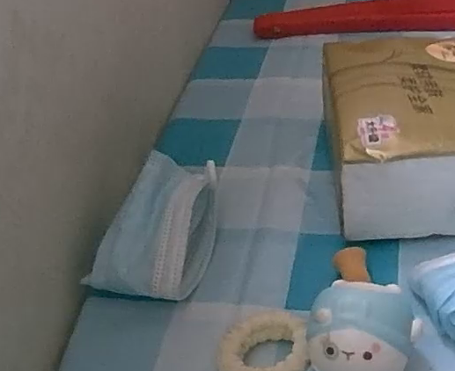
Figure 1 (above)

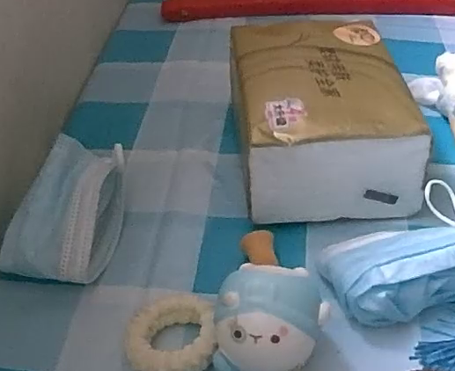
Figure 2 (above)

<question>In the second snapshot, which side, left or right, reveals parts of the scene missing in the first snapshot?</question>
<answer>right</answer>
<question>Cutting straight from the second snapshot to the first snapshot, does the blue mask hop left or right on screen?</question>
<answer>right</answer>
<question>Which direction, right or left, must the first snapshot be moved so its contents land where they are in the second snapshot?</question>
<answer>left</answer>
